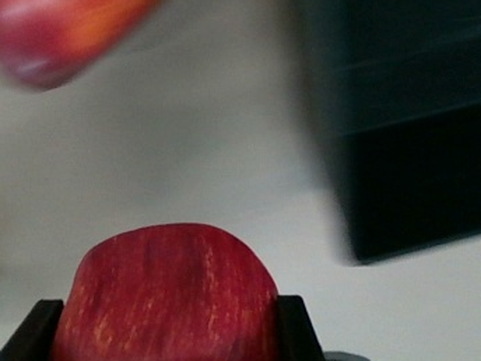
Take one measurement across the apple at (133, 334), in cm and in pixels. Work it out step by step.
Real size ~ 5.2 cm
Edge pixels: (56, 334), (276, 334)
Apparent size = 276 - 56 = 220 px
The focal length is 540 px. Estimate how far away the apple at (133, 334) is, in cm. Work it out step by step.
Distance from the camera = focal length * real size / apparent size = 540 * 5.2 / 220 = 12.8 cm
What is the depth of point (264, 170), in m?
0.355
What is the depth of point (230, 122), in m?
0.333
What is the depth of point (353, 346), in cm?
46.2
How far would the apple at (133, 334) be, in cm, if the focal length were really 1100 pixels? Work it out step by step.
Distance from the camera = focal length * real size / apparent size = 1100 * 5.2 / 220 = 26.0 cm
